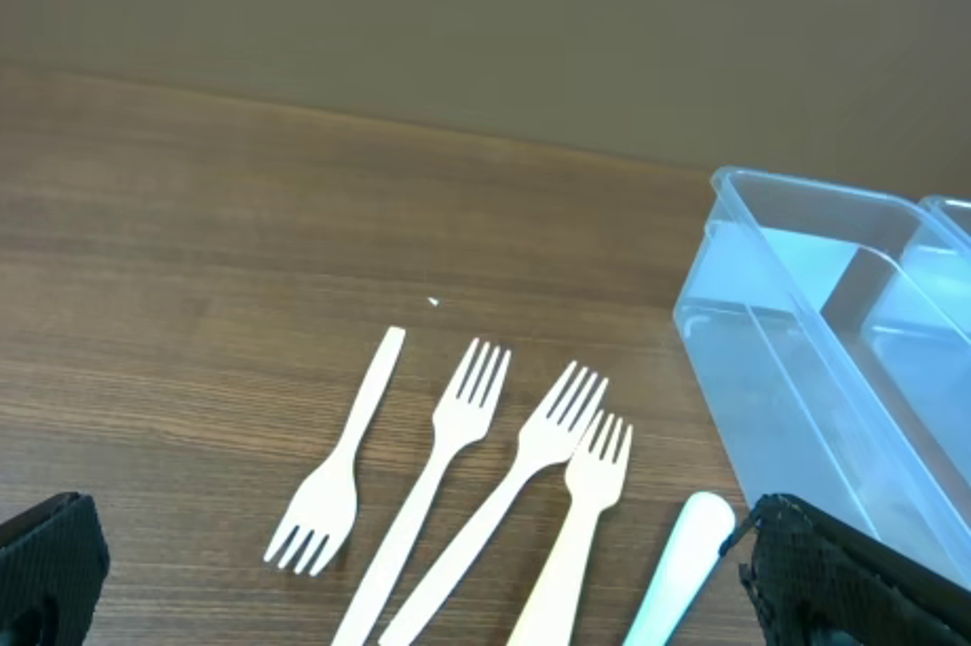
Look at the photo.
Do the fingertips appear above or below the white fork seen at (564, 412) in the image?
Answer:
Below
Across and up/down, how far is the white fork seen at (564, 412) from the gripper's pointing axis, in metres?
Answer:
Right by 0.068 m, down by 0.140 m
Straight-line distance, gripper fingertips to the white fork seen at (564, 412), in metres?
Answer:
About 0.265 m
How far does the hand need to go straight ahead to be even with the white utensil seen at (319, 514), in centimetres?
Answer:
About 13.7 cm
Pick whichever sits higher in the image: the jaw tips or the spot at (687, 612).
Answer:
The jaw tips
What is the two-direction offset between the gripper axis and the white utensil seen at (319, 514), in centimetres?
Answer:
Left by 4.4 cm, down by 13.3 cm
